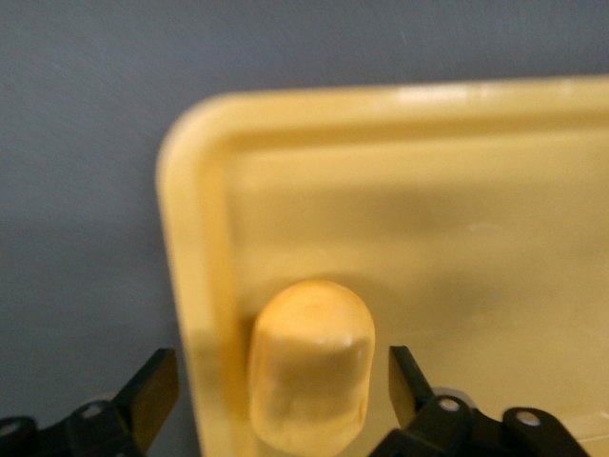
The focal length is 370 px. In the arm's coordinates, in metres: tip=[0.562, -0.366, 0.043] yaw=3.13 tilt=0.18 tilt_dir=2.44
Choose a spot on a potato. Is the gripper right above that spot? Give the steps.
Potato: pixel (311, 371)
Spot straight below the gripper: (283, 365)
Gap right in the image: about 0.013 m
Gap up in the image: about -0.004 m
Image right, in the arm's axes = (cos(yaw), sin(yaw)) = (cos(3.13), sin(3.13)) = (-1.000, 0.012)
Image up, in the arm's axes = (-sin(yaw), cos(yaw)) = (-0.012, -1.000)
Move = gap right * image right + gap up * image up = 0.013 * (-1.000, 0.012) + (-0.004) * (-0.012, -1.000) = (-0.013, 0.004) m
Goal = tip + move = (0.562, -0.366) + (-0.013, 0.004) = (0.549, -0.362) m
Length of the move = sqrt((-0.013)^2 + 0.004^2) = 0.014 m
Lined up (within 0.02 m)? 0.014 < 0.02, so yes
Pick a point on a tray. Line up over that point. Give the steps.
Tray: pixel (428, 219)
Spot straight below the gripper: (283, 365)
Gap right in the image: about 0.086 m
Gap up in the image: about 0.057 m
Image right, in the arm's axes = (cos(yaw), sin(yaw)) = (cos(3.13), sin(3.13)) = (-1.000, 0.012)
Image up, in the arm's axes = (-sin(yaw), cos(yaw)) = (-0.012, -1.000)
Move = gap right * image right + gap up * image up = 0.086 * (-1.000, 0.012) + 0.057 * (-0.012, -1.000) = (-0.087, -0.056) m
Goal = tip + move = (0.562, -0.366) + (-0.087, -0.056) = (0.475, -0.422) m
Length of the move = sqrt((-0.087)^2 + (-0.056)^2) = 0.103 m
Lined up already (within 0.02 m)? 0.103 >= 0.02, so no
